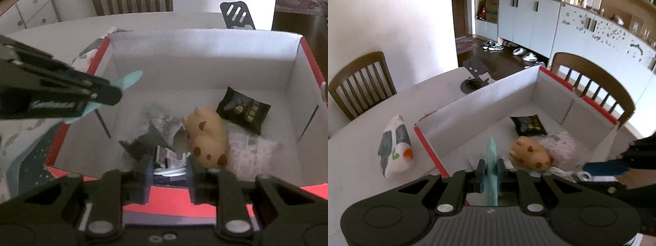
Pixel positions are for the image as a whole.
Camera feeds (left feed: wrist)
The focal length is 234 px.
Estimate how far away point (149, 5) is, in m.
1.172
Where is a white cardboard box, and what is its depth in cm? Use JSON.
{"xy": [294, 80], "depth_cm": 30.6}
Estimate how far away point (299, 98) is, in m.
0.288
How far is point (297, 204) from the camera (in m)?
0.069
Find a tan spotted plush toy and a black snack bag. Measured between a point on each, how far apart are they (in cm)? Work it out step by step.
Tan spotted plush toy: at (207, 136), depth ~ 26.5 cm
Black snack bag: at (243, 109), depth ~ 30.2 cm
Gap across the image ~ 6.3 cm
Depth gap = 30.2 - 26.5 = 3.7 cm
Total distance = sqrt(gap across the image**2 + depth gap**2) = sqrt(6.3**2 + 3.7**2) = 7.3 cm
